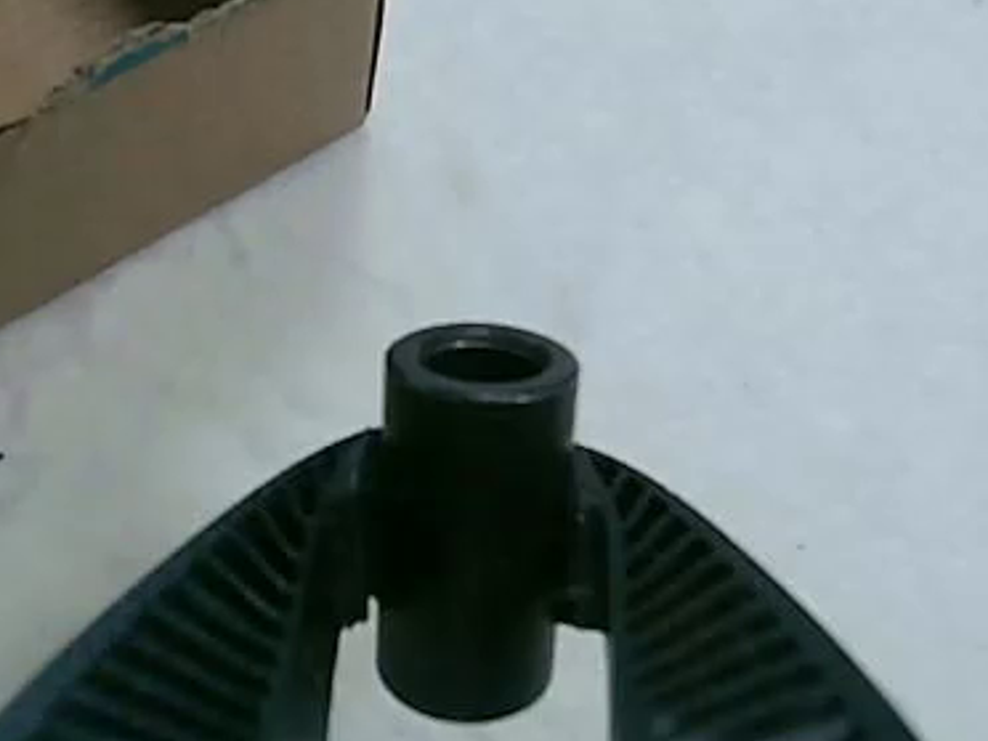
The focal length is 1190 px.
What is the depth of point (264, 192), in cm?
20.0
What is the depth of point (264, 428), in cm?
18.3
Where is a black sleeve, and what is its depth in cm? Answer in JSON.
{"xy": [479, 500], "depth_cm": 12.1}
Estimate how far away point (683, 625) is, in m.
0.10
